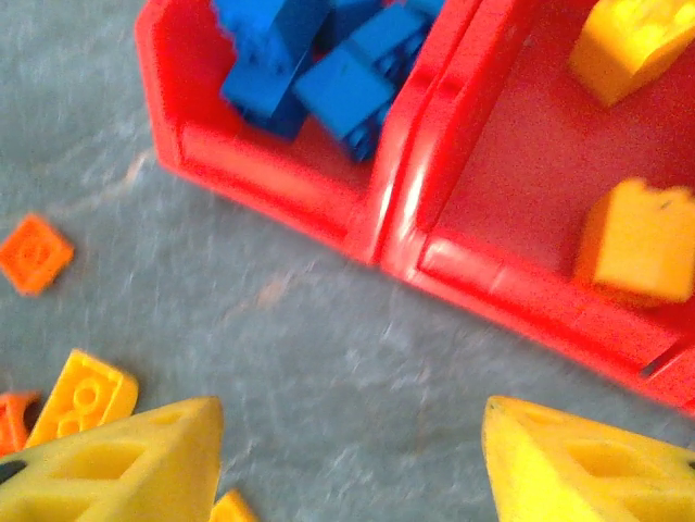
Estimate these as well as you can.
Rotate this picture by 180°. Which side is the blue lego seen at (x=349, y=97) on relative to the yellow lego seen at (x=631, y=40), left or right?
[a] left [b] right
b

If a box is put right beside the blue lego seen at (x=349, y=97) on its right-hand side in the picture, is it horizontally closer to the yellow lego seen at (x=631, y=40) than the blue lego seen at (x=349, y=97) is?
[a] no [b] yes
b

